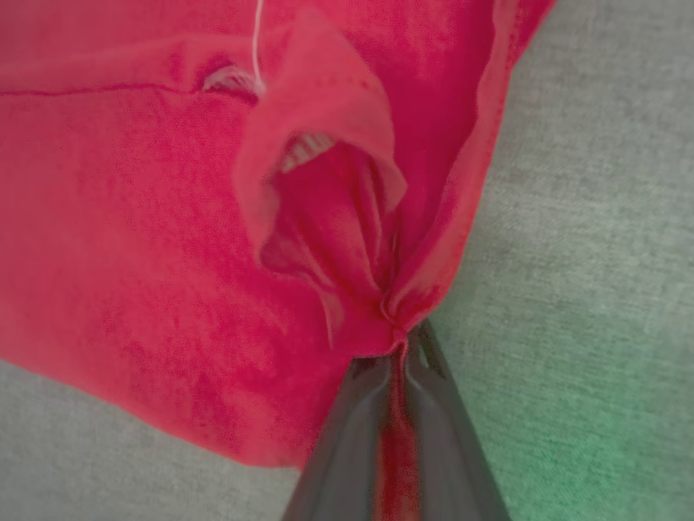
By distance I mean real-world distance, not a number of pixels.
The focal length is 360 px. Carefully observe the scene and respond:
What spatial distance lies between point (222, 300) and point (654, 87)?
122mm

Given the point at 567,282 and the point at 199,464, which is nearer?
the point at 567,282

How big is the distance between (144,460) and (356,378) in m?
0.102

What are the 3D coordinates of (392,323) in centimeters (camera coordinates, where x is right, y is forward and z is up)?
(1.1, 8.5, -1.5)

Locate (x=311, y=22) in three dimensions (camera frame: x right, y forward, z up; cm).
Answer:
(-0.9, 8.9, 5.9)

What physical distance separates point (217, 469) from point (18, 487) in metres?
0.110

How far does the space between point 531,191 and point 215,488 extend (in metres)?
0.133

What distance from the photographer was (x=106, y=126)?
4.41 inches

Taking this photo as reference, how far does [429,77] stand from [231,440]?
0.112 metres

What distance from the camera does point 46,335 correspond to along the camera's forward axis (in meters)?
0.123

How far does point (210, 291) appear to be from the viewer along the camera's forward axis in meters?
0.105

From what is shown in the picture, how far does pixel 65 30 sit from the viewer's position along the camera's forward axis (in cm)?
11.4

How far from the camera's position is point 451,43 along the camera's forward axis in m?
0.079

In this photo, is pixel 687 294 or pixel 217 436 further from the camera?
pixel 217 436

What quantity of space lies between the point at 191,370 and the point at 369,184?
0.076m

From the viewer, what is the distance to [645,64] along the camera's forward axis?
0.073 m

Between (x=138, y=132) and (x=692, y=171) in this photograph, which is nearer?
(x=692, y=171)

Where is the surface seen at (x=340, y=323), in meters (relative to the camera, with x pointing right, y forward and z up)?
(-0.002, 0.091, -0.016)

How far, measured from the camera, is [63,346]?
0.122 m

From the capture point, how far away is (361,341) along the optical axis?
0.087 metres

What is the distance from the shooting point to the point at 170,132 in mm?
106
